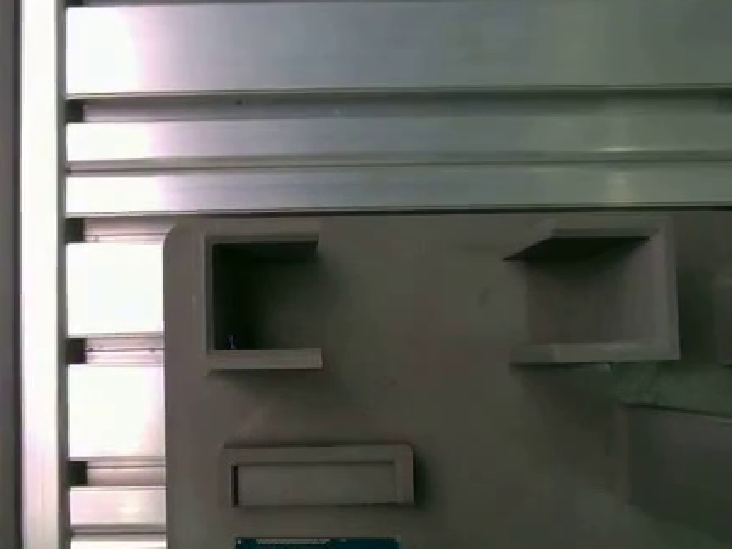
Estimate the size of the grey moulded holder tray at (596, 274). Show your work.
Physical size ≈ 3.9 cm
Edge pixels: (588, 216), (594, 361)
Size in pixels = √((594 - 588)² + (361 - 216)²) = 145 px
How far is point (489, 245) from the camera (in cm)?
21.5
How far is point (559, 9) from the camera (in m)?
0.224
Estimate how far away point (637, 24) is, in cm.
22.4
